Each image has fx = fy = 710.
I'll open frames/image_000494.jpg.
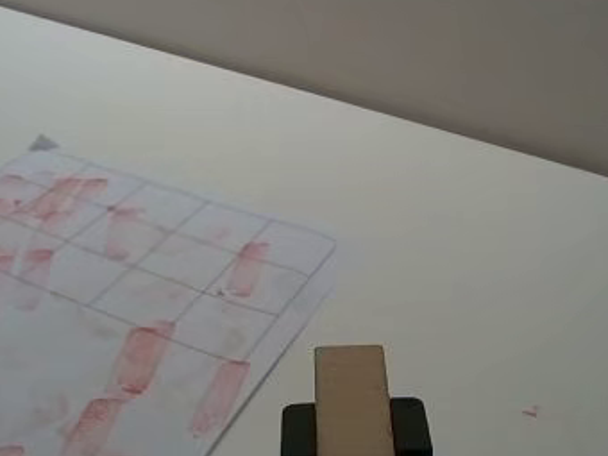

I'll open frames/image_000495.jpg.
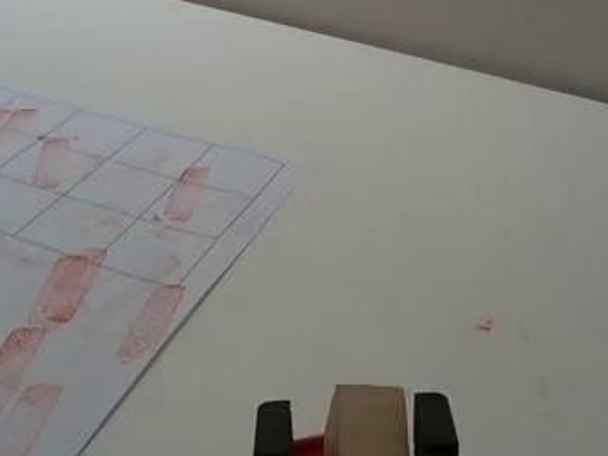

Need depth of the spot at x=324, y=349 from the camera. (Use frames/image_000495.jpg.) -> around 25.1 centimeters
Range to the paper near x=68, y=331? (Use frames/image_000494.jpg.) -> around 29.6 centimeters
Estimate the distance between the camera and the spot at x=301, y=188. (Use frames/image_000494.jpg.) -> around 39.1 centimeters
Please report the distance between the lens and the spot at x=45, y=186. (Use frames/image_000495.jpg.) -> around 31.7 centimeters
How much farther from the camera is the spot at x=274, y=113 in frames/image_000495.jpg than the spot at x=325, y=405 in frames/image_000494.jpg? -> 20.6 centimeters
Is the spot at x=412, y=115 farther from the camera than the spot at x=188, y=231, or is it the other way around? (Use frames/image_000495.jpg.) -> the spot at x=412, y=115
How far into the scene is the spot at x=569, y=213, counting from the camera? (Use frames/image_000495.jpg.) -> around 31.5 centimeters
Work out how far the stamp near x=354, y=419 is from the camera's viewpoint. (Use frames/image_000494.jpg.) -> around 16.3 centimeters
